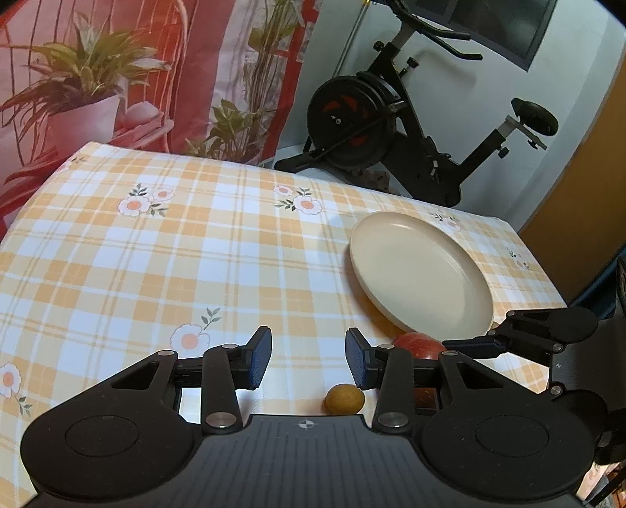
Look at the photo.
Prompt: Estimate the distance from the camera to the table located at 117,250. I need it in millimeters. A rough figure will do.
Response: 239 mm

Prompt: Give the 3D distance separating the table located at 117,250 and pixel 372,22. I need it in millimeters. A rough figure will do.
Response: 1692 mm

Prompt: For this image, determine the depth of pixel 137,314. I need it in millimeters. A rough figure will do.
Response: 207 mm

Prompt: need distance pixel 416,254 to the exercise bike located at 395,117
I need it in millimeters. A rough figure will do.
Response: 1027 mm

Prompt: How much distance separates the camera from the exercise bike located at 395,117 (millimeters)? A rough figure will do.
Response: 1125 mm

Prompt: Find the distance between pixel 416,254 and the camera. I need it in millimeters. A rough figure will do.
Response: 357 mm

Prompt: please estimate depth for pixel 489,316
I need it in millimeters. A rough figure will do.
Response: 291 mm

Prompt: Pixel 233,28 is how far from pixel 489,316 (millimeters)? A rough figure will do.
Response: 725 mm

